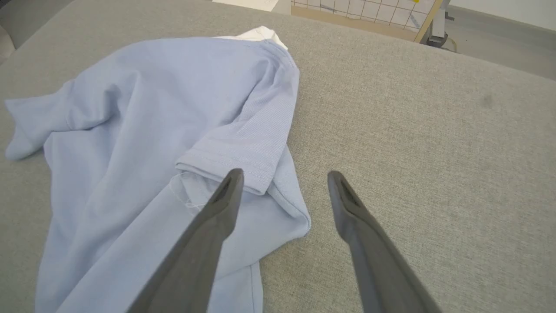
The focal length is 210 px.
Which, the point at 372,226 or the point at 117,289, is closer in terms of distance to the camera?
the point at 372,226

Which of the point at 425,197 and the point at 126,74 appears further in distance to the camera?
the point at 126,74

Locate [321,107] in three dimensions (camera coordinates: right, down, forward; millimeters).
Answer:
(47, -52, 232)

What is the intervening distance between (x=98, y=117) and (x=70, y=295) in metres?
0.162

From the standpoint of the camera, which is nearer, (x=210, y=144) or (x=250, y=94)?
(x=210, y=144)

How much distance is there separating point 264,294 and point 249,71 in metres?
0.203

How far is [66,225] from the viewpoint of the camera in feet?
0.612

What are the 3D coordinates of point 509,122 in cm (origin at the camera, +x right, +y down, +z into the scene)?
(24.8, -3.5, 21.7)

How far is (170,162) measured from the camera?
0.656 ft

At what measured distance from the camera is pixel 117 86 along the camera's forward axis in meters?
0.212

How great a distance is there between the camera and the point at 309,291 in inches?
6.56

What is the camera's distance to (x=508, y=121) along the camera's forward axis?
0.717 ft

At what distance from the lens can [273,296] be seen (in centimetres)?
16.8

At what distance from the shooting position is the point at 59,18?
363 millimetres

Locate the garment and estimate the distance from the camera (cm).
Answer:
[255, 139], 18.1 cm

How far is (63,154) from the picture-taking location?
20.8cm

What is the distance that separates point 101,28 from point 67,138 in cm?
22.4

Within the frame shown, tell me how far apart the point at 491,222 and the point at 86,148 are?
0.386 meters
